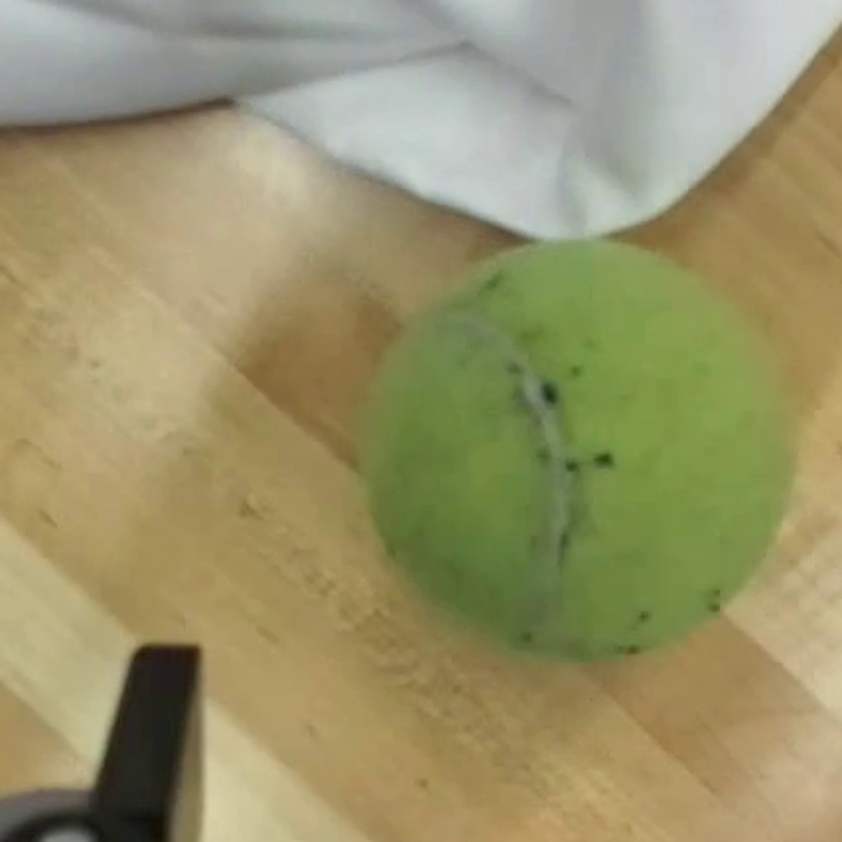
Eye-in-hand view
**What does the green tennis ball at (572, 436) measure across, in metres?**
0.059 metres, roughly.

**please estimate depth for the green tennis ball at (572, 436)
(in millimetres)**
190 millimetres or so.

